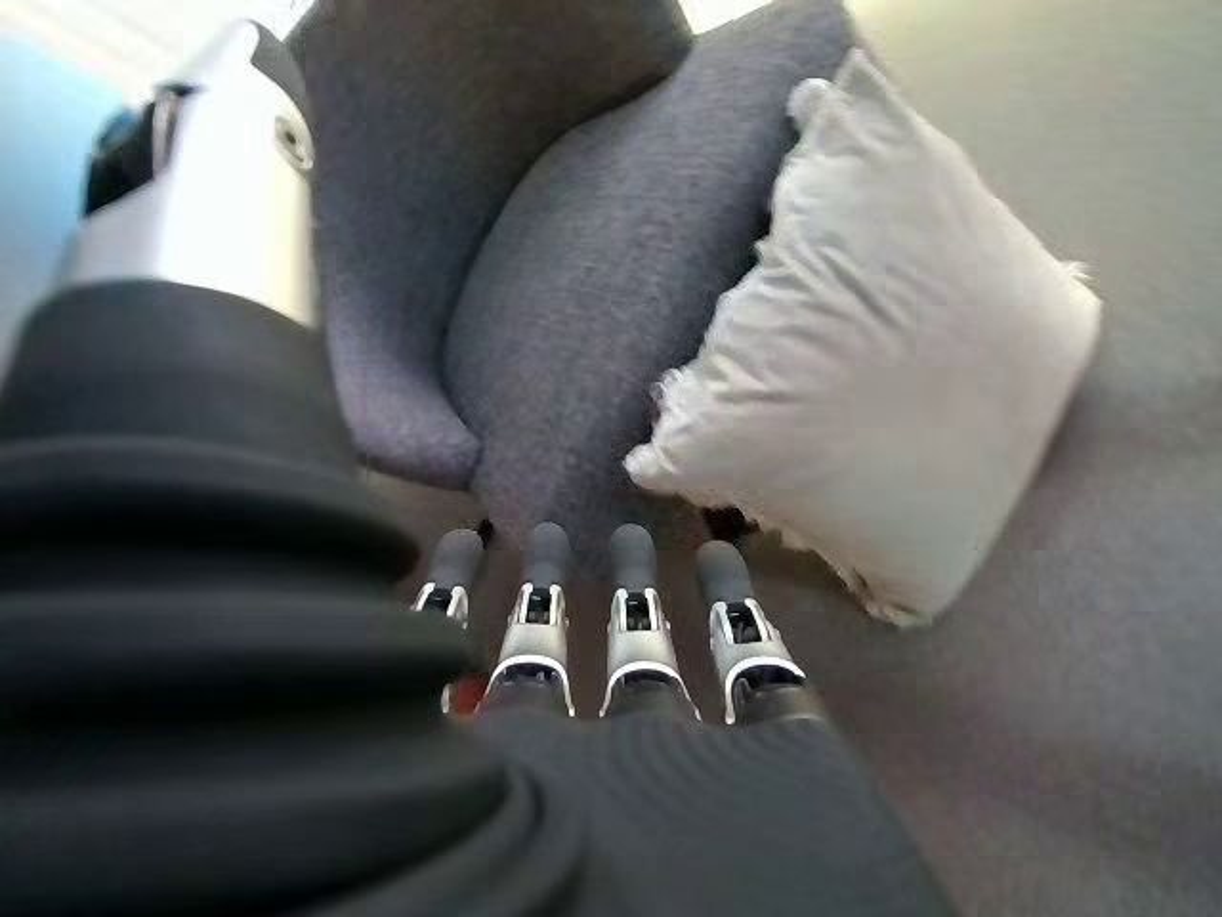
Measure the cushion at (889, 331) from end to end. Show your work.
Real size ~ 35.1 cm
Opposite edges: (788, 537), (971, 165)
Apparent size = sqrt((971 - 788)**2 + (537 - 165)**2) = 415 px
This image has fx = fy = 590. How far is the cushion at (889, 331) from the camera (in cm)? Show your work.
Distance = focal length * real size / apparent size = 590 * 35.1 / 415 = 49.9 cm
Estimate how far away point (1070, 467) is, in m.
0.582
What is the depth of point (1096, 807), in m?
0.478
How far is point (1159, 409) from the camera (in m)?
0.548
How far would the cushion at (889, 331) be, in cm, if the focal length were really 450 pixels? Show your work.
Distance = focal length * real size / apparent size = 450 * 35.1 / 415 = 38.1 cm
